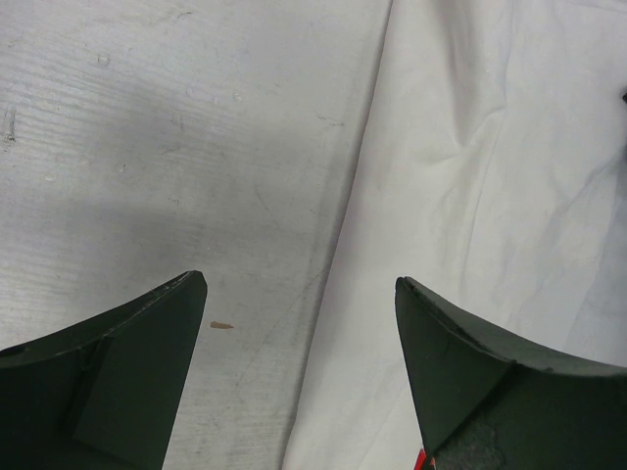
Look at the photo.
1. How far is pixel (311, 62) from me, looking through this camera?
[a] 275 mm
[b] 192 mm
b
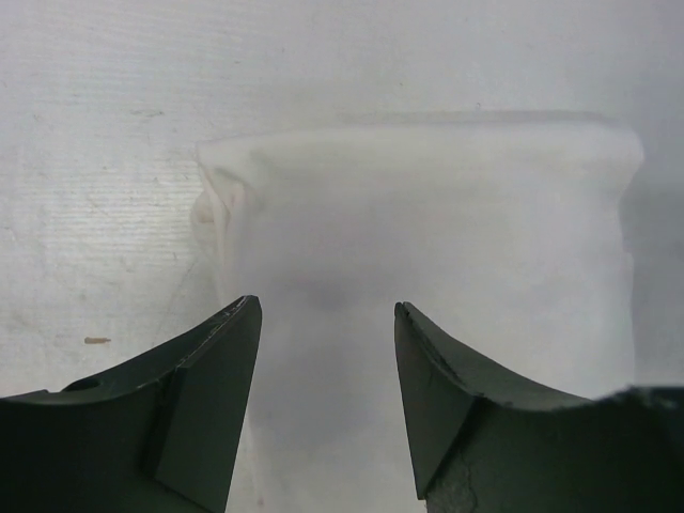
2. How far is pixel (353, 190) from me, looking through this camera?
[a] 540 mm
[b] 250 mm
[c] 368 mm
b
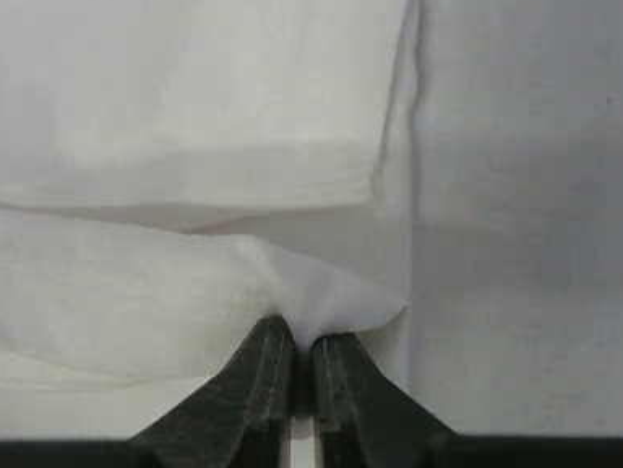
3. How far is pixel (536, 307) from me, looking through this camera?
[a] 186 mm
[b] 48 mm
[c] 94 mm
a
